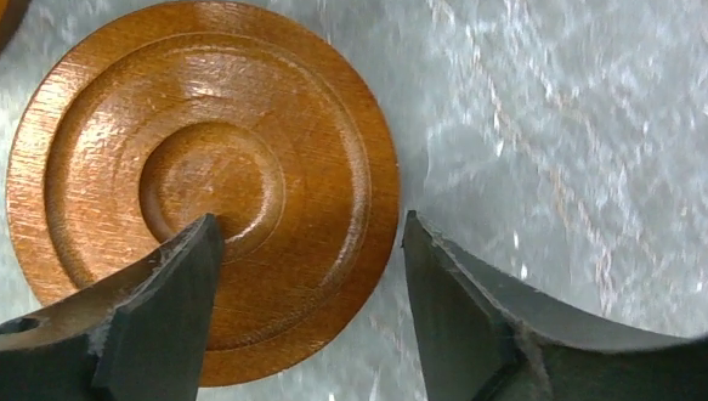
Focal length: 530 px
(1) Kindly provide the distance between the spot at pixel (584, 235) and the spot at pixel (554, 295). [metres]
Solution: About 0.02 metres apart.
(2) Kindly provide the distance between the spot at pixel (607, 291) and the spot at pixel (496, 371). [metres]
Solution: About 0.12 metres apart.
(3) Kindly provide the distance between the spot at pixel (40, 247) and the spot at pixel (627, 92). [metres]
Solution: About 0.18 metres apart.
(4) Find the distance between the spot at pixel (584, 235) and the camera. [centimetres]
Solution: 18 centimetres, roughly.
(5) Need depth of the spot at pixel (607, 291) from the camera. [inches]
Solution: About 7 inches.
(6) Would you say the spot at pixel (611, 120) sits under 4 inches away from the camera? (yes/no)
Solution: No.
